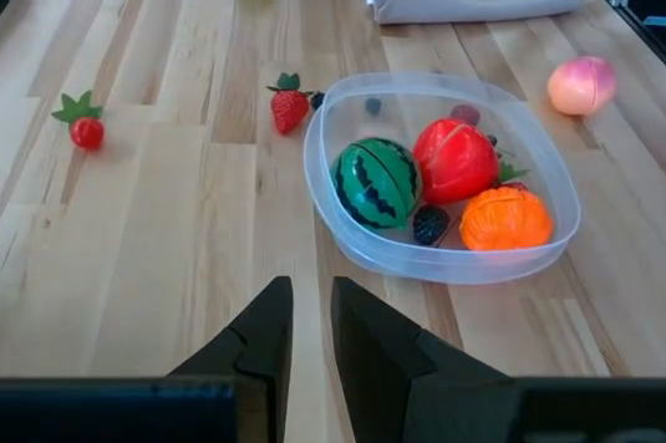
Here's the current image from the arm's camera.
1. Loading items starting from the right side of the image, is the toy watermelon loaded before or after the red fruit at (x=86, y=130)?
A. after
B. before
B
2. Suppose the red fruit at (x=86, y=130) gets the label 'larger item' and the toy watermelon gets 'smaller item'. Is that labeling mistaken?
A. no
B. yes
B
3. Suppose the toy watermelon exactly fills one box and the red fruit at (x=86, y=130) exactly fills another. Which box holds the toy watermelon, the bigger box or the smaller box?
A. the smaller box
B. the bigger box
B
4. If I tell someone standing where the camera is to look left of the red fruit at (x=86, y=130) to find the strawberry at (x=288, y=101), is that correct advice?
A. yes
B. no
B
